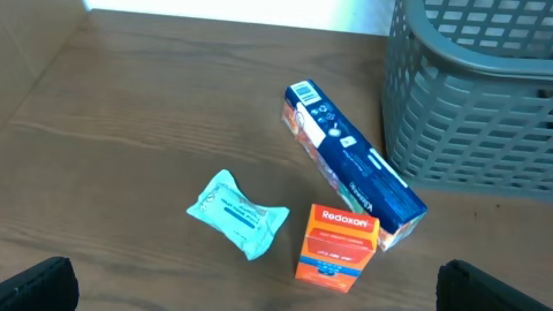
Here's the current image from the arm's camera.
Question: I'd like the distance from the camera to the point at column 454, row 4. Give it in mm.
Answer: Roughly 565 millimeters.

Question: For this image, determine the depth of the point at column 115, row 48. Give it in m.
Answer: Roughly 0.737 meters.

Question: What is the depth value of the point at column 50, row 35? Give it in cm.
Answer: Roughly 69.7 centimeters.

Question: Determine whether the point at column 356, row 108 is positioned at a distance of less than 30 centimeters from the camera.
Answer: No.

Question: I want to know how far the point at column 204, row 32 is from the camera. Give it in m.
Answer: Roughly 0.768 meters.

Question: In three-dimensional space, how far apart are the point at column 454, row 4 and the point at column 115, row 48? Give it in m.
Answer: Roughly 0.617 meters.

